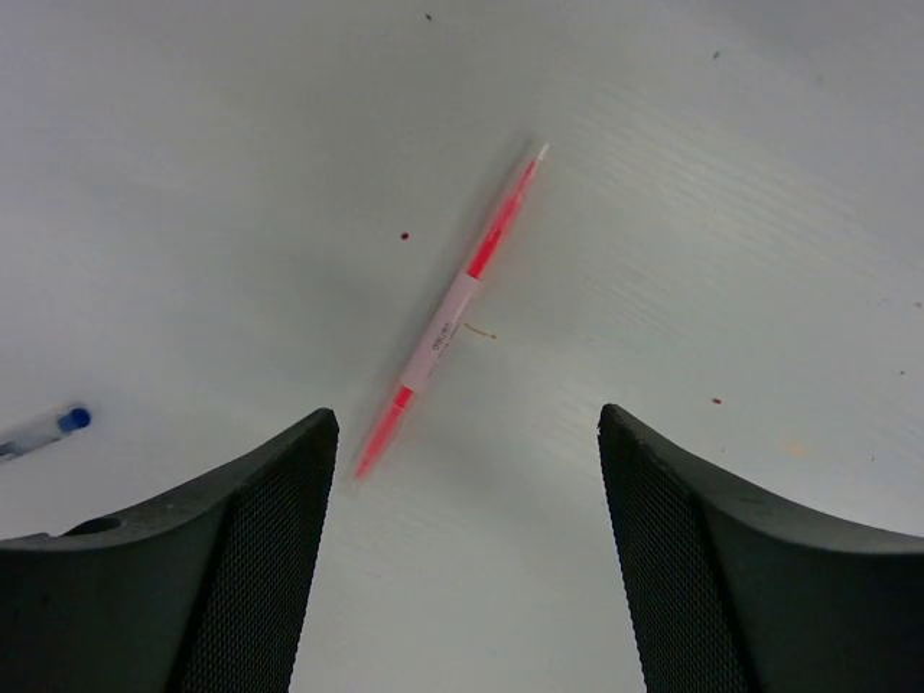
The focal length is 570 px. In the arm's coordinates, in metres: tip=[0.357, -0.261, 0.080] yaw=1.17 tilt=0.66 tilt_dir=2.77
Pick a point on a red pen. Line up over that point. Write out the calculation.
Red pen: pixel (467, 285)
Going straight down, the gripper lands at: (470, 356)
Gap right in the image ≈ -0.001 m
Gap up in the image ≈ 0.028 m
Image right, in the arm's axes = (cos(yaw), sin(yaw)) = (cos(1.17), sin(1.17)) = (0.390, 0.921)
Image up, in the arm's axes = (-sin(yaw), cos(yaw)) = (-0.921, 0.390)
Move = gap right · image right + gap up · image up = -0.001 · (0.390, 0.921) + 0.028 · (-0.921, 0.390) = (-0.026, 0.010) m
Goal = tip + move = (0.357, -0.261) + (-0.026, 0.010) = (0.331, -0.251) m
Length of the move = √((-0.026)² + 0.010²) = 0.028 m
Lined up before the move (within 0.02 m)? 0.028 ≥ 0.02, so no
